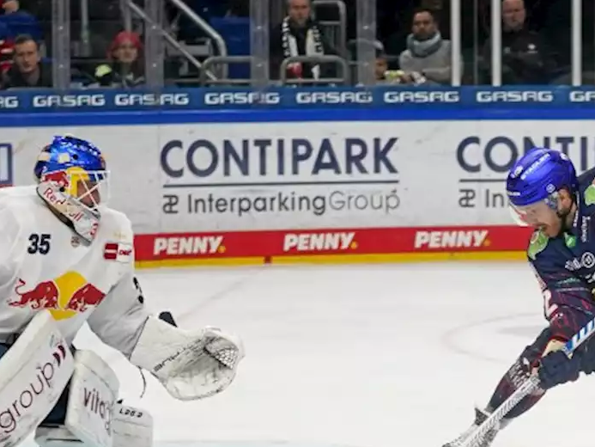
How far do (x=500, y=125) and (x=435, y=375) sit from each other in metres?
6.19

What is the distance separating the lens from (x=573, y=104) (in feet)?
62.5

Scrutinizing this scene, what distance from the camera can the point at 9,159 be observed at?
59.0ft

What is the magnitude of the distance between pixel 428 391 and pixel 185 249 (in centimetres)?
641

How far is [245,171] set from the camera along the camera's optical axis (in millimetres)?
18582

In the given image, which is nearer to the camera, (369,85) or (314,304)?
(314,304)

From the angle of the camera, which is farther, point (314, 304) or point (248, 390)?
point (314, 304)

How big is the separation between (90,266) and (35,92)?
938 cm

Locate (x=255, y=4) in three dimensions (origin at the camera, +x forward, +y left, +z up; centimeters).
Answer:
(1891, 20, 103)

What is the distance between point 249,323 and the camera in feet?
49.0

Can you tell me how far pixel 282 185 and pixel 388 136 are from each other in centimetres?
57

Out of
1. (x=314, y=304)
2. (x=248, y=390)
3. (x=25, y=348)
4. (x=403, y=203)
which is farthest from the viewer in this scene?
(x=403, y=203)

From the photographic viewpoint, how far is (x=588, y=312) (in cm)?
920

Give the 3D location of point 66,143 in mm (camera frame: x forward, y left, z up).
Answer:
(8927, 516, 179)

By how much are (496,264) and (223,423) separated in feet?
24.9

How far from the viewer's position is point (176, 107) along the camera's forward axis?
18585 mm

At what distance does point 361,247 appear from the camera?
18857mm

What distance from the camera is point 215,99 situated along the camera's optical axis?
1866cm

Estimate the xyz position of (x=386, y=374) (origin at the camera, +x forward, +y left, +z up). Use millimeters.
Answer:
(12871, -288, -486)

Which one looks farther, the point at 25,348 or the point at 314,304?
the point at 314,304

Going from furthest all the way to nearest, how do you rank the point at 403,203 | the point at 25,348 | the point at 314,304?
1. the point at 403,203
2. the point at 314,304
3. the point at 25,348

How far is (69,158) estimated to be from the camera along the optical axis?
28.9 ft

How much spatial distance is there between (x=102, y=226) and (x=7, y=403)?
0.60 meters
